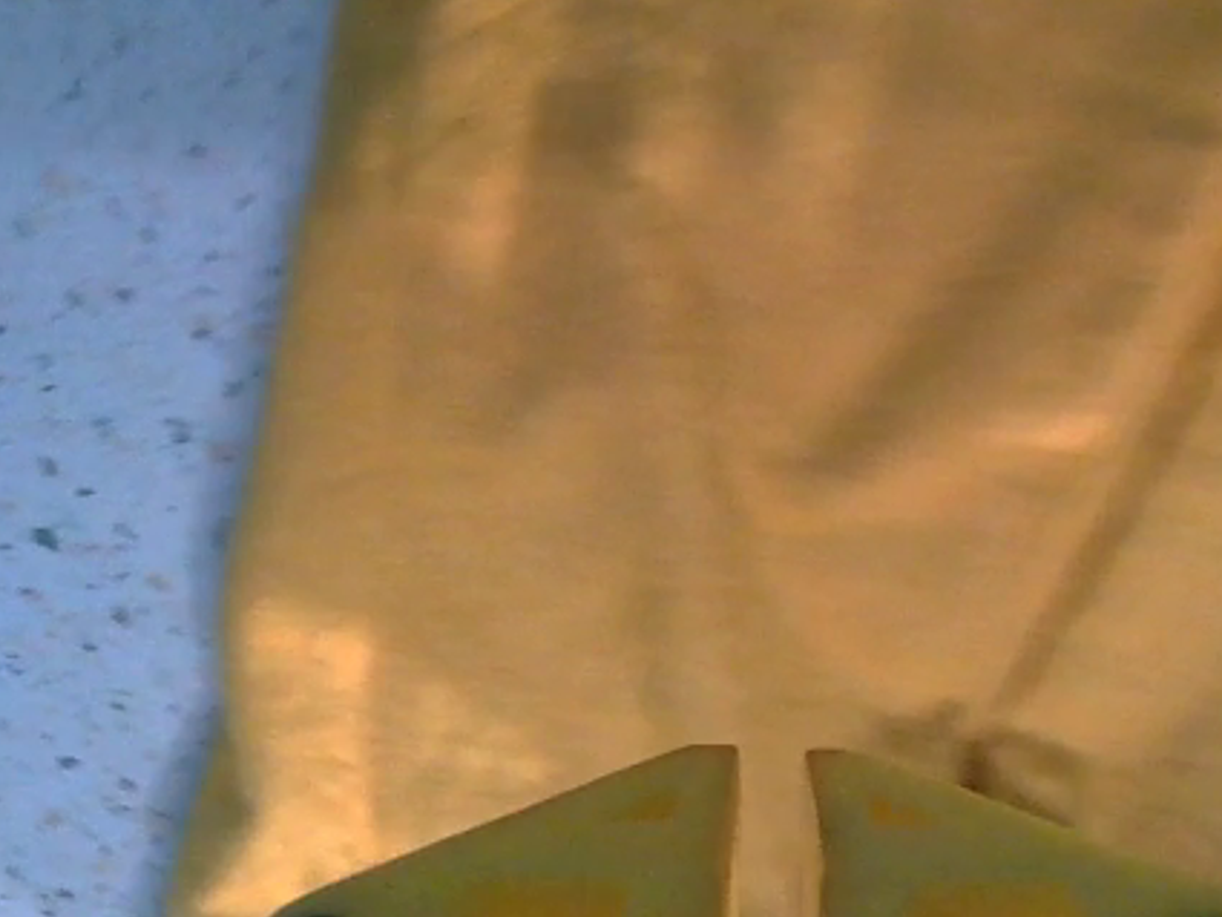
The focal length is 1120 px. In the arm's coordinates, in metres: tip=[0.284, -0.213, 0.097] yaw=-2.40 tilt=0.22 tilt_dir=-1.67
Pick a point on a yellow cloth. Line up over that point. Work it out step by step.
Yellow cloth: pixel (987, 248)
Going straight down, the gripper lands at: (682, 450)
Offset right in the picture ≈ 0.045 m
Offset up in the picture ≈ 0.030 m
Picture right, in the arm's axes = (cos(yaw), sin(yaw)) = (cos(-2.40), sin(-2.40)) = (-0.737, -0.675)
Picture up, in the arm's axes = (-sin(yaw), cos(yaw)) = (0.675, -0.737)
Move = offset right · picture right + offset up · picture up = 0.045 · (-0.737, -0.675) + 0.030 · (0.675, -0.737) = (-0.013, -0.052) m
Goal = tip + move = (0.284, -0.213) + (-0.013, -0.052) = (0.271, -0.265) m
Length of the move = √((-0.013)² + (-0.052)²) = 0.054 m
Lined up before the move (within 0.02 m)? 0.054 ≥ 0.02, so no
